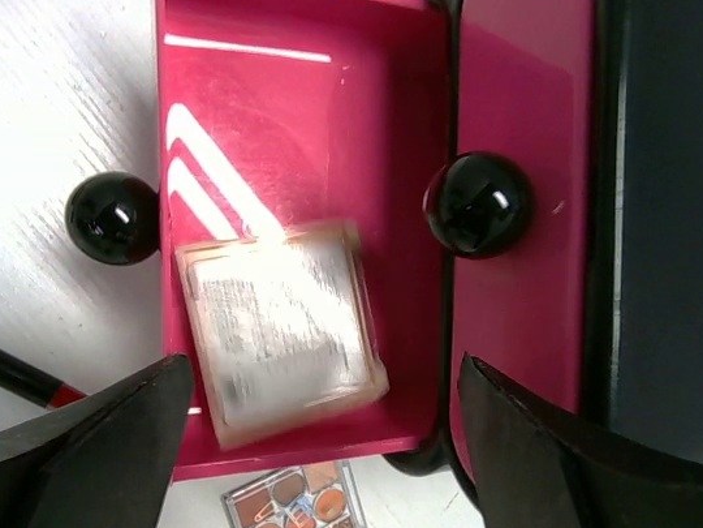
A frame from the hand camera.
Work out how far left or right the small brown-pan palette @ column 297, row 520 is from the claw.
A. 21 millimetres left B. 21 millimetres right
A
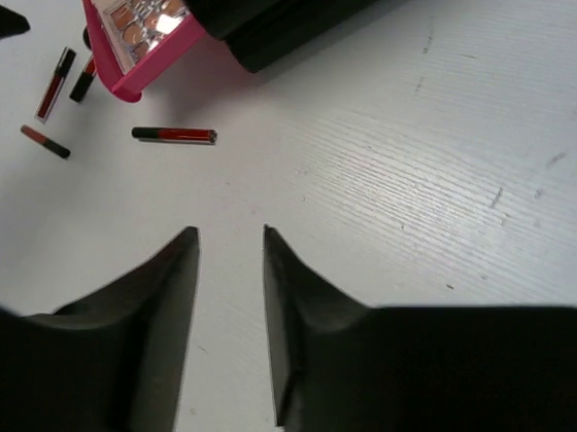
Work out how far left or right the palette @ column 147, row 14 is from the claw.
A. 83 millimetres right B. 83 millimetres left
B
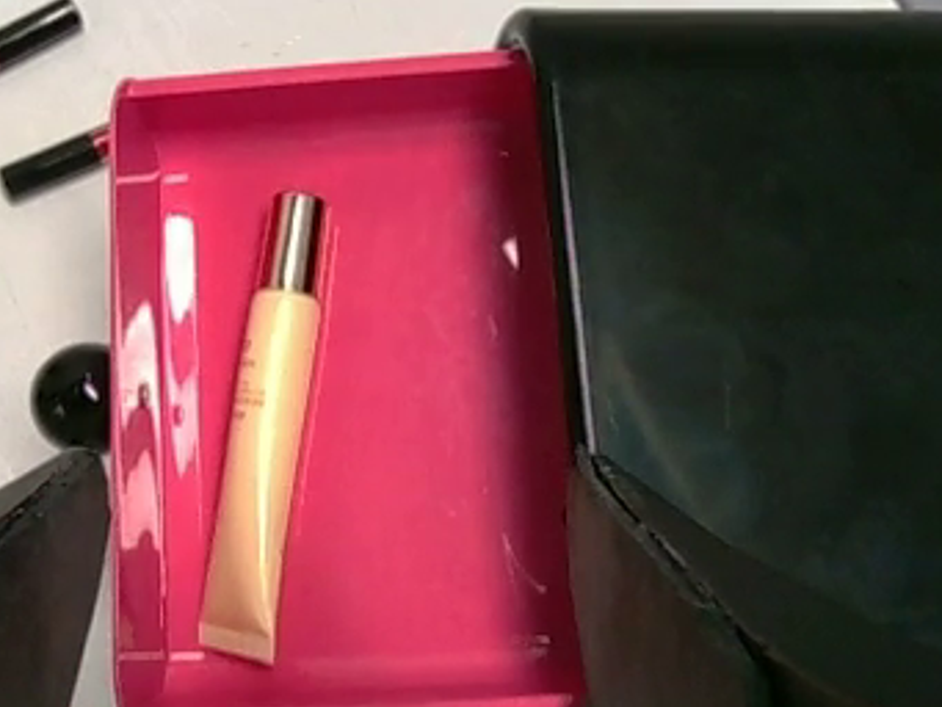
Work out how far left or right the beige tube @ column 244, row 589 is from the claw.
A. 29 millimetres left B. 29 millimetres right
A
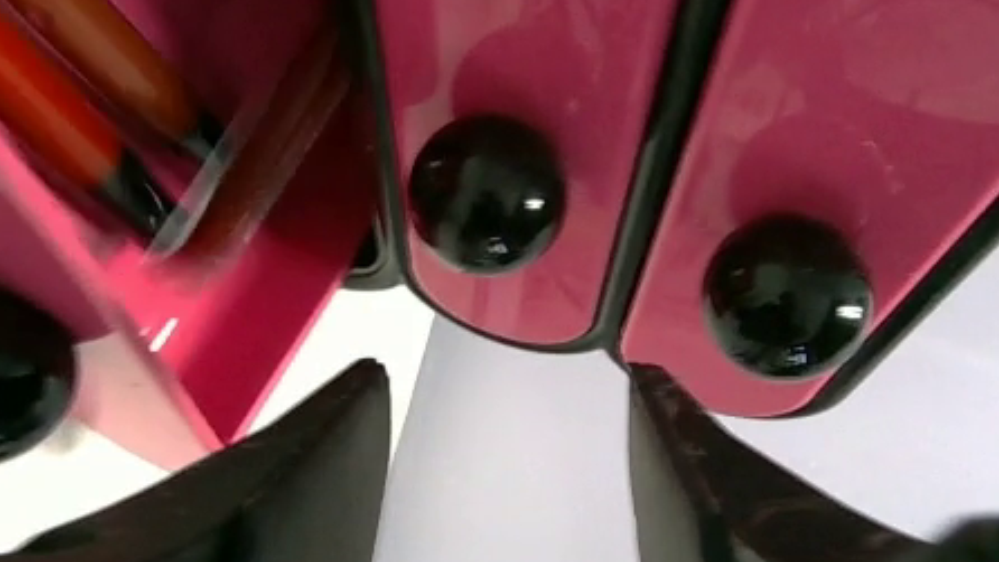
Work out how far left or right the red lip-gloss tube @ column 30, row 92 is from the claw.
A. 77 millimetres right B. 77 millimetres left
B
